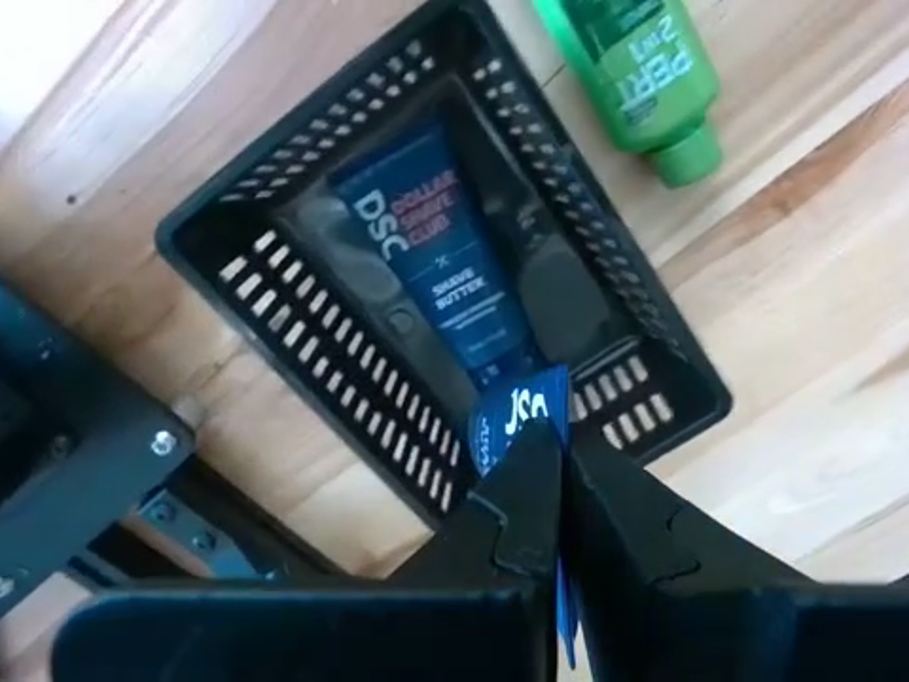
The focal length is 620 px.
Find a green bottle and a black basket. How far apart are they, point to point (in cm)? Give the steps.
Green bottle: at (629, 40), depth ≈ 18.4 cm
Black basket: at (440, 69), depth ≈ 19.5 cm
Gap across the image ≈ 5.8 cm
Depth gap = 19.5 − 18.4 = 1.1 cm
Total distance = √(gap across the image² + depth gap²) = √(5.8² + 1.1²) = 5.9 cm
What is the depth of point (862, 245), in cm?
24.3
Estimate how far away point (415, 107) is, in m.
0.207
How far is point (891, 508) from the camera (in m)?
0.302
